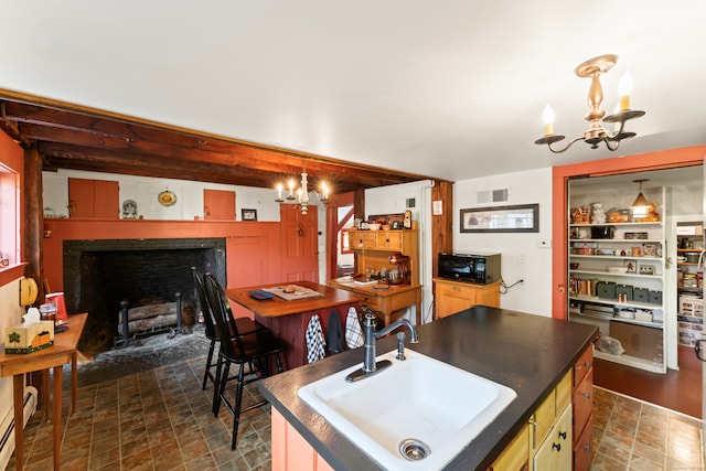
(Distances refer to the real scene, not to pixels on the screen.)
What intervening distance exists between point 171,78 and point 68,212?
119 inches

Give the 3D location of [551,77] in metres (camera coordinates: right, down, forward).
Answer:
(0.85, -0.67, 1.24)

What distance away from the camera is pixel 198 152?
2.55 metres

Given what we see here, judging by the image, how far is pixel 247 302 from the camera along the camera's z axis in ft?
8.02

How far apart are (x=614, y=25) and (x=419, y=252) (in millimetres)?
3139

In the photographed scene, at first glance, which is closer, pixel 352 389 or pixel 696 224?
pixel 352 389

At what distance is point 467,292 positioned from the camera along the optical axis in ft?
10.6

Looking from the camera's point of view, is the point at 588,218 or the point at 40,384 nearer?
the point at 40,384

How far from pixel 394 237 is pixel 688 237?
3398mm

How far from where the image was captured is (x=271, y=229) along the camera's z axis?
4.61 m

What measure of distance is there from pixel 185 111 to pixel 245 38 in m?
0.87

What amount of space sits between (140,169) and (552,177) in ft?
14.7

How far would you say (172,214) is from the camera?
375 centimetres

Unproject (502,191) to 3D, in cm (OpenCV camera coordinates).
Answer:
(172, -51, 334)

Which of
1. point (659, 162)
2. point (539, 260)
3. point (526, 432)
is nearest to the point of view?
point (526, 432)

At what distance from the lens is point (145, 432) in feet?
6.71

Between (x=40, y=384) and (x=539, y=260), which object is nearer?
(x=40, y=384)

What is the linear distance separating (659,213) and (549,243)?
52.3 inches

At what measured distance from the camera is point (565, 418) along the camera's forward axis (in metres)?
1.34

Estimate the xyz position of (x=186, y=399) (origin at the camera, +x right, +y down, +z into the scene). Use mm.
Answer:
(-1406, 1392, 2449)

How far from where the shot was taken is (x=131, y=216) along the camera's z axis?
350cm

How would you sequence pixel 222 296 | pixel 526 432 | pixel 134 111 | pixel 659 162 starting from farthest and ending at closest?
1. pixel 659 162
2. pixel 222 296
3. pixel 134 111
4. pixel 526 432

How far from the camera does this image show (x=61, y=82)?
1.27 metres
